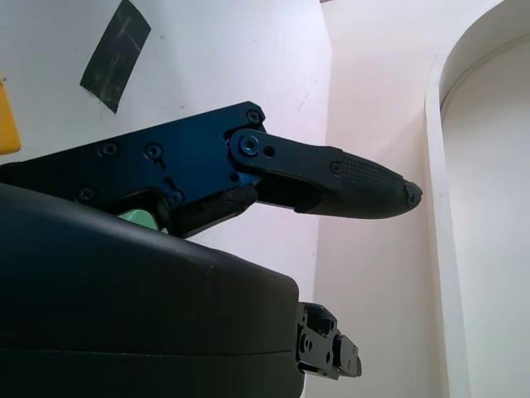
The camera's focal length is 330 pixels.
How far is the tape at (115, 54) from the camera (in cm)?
23.3
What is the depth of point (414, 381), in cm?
54.0
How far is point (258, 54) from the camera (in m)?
0.463
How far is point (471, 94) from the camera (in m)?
0.728
